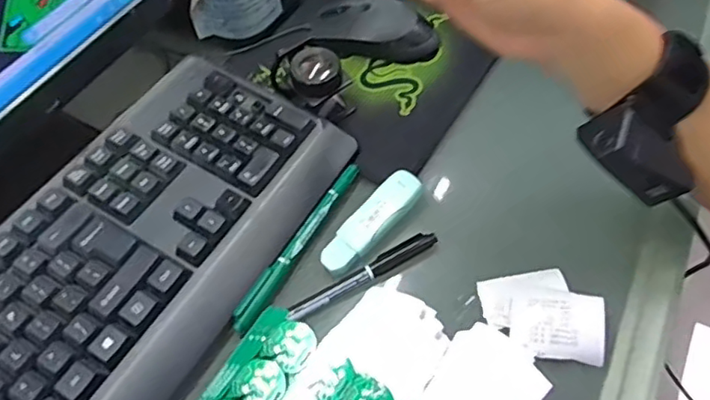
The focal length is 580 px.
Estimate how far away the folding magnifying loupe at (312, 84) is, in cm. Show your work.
Opposite edges: (270, 80), (352, 81)
True size across the view ~ 6.5 cm
Size in the image = sqrt((352 - 270)**2 + (81 - 80)**2) = 82 px
Distance from the camera = focal length * true size / size in the image = 580 * 6.5 / 82 = 46.0 cm
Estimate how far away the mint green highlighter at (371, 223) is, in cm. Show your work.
Opposite edges: (416, 176), (325, 268)
True size across the view ~ 8.9 cm
Size in the image = sqrt((416 - 325)**2 + (268 - 176)**2) = 129 px
Distance from the camera = focal length * true size / size in the image = 580 * 8.9 / 129 = 40.0 cm
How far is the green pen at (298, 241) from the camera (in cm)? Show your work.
Opposite edges: (359, 170), (233, 330)
True size across the view ~ 14.0 cm
Size in the image = sqrt((359 - 233)**2 + (330 - 170)**2) = 204 px
Distance from the camera = focal length * true size / size in the image = 580 * 14.0 / 204 = 39.8 cm
